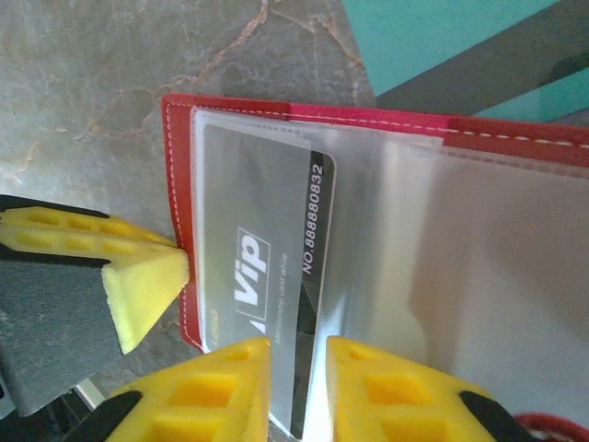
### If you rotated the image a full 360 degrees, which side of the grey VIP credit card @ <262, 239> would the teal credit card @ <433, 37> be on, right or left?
right

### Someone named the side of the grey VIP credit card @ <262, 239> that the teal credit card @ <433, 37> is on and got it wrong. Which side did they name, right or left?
left

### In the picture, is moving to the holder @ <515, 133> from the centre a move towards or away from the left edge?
away from

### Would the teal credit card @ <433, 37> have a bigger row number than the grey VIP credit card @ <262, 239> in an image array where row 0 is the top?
no

